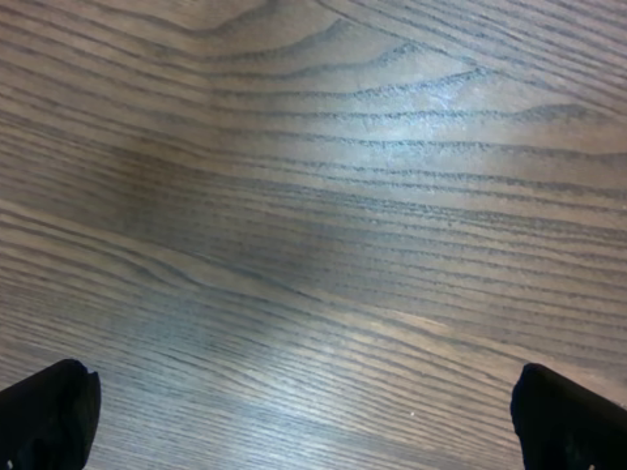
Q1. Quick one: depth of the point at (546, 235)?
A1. 0.209 meters

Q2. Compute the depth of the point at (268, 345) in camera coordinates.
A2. 0.215 meters

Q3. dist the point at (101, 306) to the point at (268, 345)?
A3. 0.085 meters

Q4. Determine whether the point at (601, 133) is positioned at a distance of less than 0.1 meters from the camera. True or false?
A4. false

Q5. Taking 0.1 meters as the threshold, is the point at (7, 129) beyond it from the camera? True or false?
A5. true

